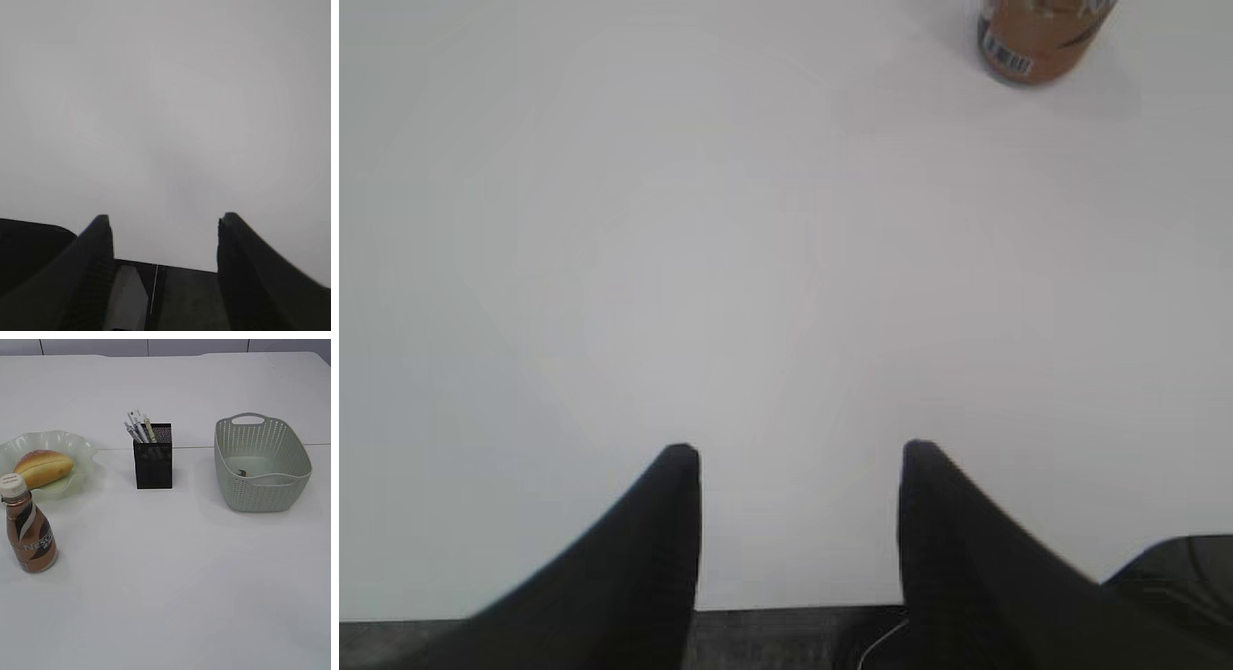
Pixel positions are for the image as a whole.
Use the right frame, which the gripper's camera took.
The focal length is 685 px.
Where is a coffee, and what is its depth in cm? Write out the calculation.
Location: (1034, 39)
Opposite edges: (978, 43), (1090, 43)
Span in the image = 1090 − 978 = 112 px
Physical span ≈ 5.7 cm
Depth = focal length × physical span / span in the image = 685 × 5.7 / 112 = 34.9 cm
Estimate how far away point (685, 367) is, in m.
0.32
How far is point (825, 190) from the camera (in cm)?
35.0
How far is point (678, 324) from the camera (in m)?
0.33
